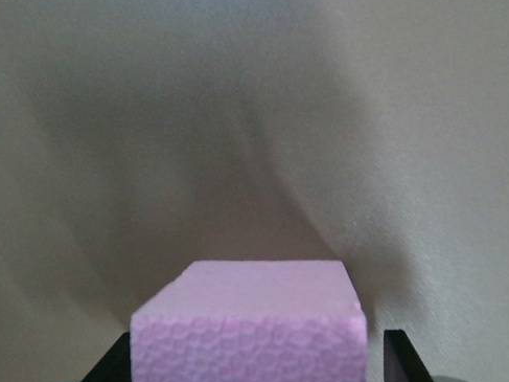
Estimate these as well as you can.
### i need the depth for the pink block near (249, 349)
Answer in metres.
0.102

